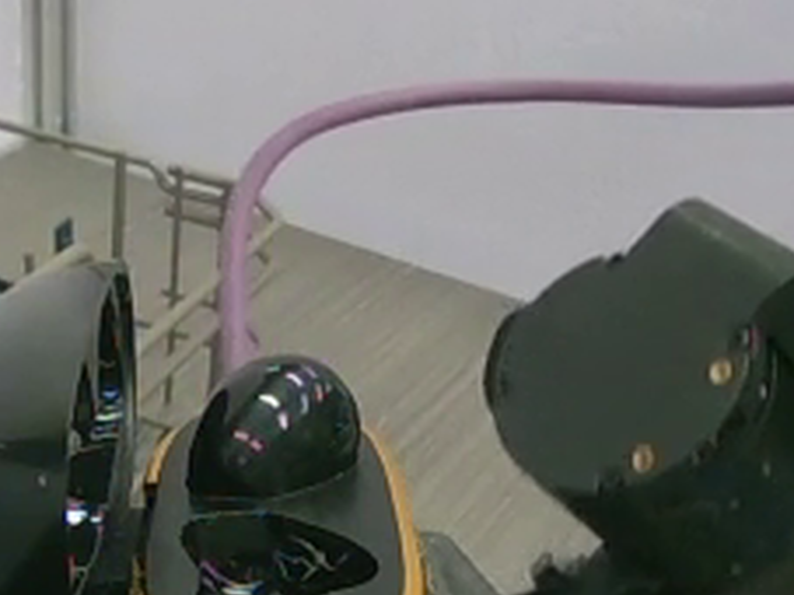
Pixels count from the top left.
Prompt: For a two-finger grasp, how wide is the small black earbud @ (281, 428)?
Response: Roughly 15 millimeters.

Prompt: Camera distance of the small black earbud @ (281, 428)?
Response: Roughly 123 millimeters.

